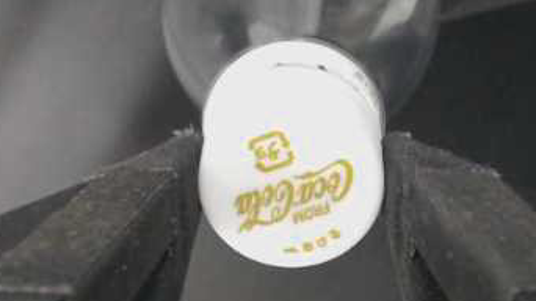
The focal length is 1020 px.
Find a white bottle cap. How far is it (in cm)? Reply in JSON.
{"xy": [292, 165], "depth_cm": 16.1}
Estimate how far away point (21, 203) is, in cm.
39.2
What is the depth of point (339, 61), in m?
0.17
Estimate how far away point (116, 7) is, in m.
0.36
